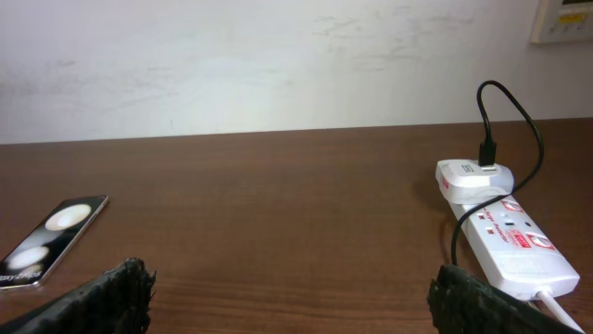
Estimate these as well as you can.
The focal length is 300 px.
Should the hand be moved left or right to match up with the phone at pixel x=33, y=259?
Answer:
left
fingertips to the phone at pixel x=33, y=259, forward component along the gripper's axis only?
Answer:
7.9 inches
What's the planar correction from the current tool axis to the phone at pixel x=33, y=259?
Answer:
left by 12.2 inches, down by 6.9 inches
